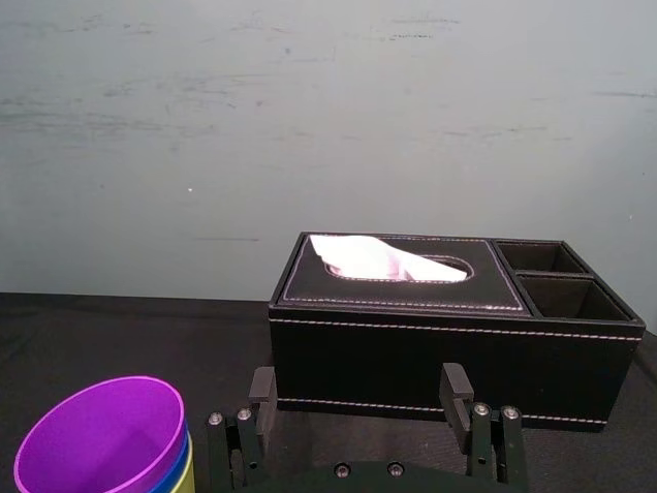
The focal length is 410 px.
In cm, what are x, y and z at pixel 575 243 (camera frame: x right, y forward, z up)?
(40.1, 65.2, 0.5)

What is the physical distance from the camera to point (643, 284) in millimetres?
675

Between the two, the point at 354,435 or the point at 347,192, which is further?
the point at 347,192

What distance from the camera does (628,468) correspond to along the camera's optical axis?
0.858 ft

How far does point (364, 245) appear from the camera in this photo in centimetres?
31.6

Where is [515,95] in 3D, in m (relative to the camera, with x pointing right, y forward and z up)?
(0.262, 0.566, 0.211)

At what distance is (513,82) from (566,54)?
0.234 feet

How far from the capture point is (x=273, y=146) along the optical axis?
2.075 feet

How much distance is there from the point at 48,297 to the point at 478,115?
60.0cm

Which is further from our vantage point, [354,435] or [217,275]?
[217,275]

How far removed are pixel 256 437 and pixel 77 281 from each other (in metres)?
0.791

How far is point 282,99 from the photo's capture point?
1.971 feet

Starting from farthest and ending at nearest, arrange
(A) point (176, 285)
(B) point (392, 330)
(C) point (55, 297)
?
(A) point (176, 285)
(C) point (55, 297)
(B) point (392, 330)

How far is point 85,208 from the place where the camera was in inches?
28.15

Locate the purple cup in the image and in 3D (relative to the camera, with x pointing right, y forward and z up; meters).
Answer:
[101, 439], at (-0.113, 0.201, -0.097)

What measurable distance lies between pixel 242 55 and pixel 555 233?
21.70 inches

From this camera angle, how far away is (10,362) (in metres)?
0.364

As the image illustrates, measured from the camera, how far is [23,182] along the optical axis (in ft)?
2.310
